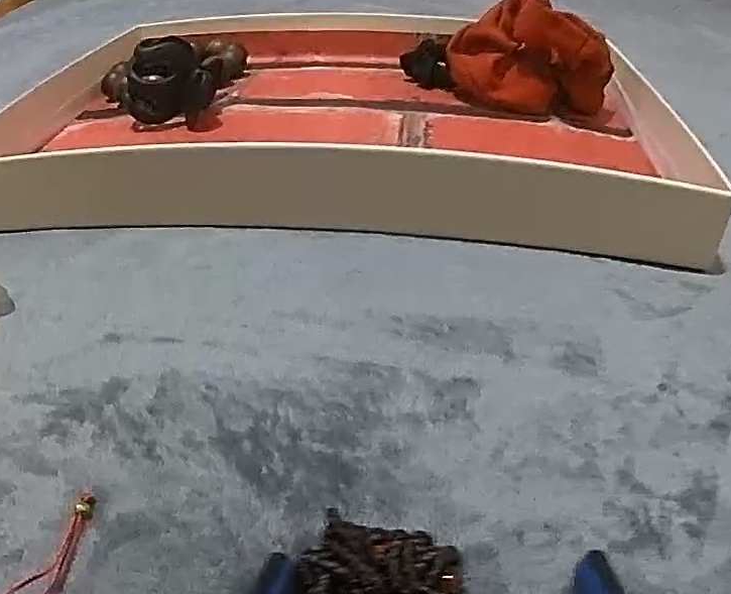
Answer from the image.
Please tell me the depth of the surface at 453,419 as seen from the camera. Looks like 15.7 cm.
Now determine: the surface at 494,115 or the surface at 183,274, which is farther from the camera? The surface at 494,115 is deeper.
distance from camera to the surface at 724,77? 47.3 cm, roughly.
Give me the depth of the surface at 647,237. Its depth is about 21.3 cm.
How far would I have to move to get from the surface at 647,237 to the surface at 494,115 in a straight line? ~14.5 cm
What's nearer the camera in this picture, the surface at 727,310 or the surface at 29,368? It looks like the surface at 29,368 is nearer.
dist the surface at 29,368 to the surface at 453,419? 12.7 cm or so.
How long would a straight line from the surface at 183,274 to the surface at 727,310 be? I get 19.1 cm.
